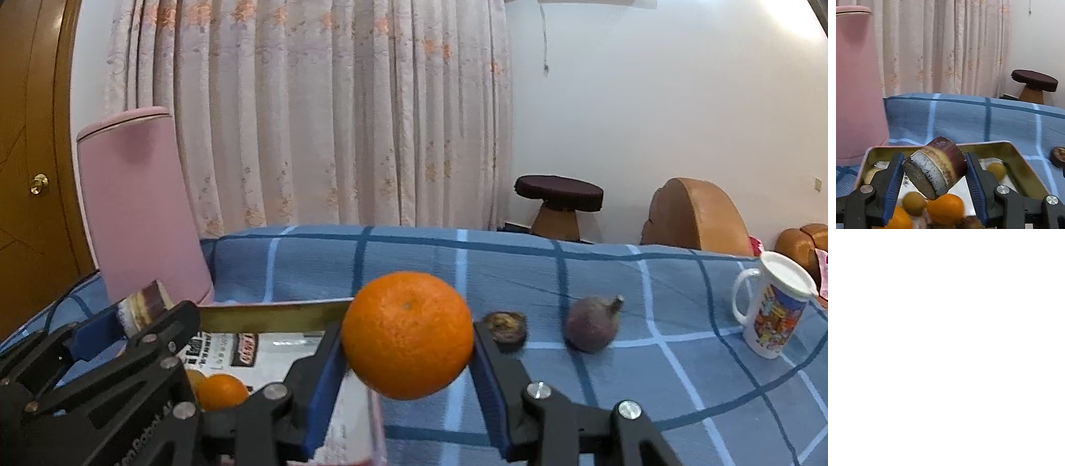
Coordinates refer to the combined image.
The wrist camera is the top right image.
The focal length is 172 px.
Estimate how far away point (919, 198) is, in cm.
16.8
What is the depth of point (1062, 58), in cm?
179.7
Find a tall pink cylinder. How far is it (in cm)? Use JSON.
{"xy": [842, 87], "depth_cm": 19.7}
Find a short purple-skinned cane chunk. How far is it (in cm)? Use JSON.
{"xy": [934, 171], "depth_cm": 9.4}
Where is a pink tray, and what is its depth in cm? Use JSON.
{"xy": [1020, 160], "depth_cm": 19.6}
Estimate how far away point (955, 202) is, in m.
0.153
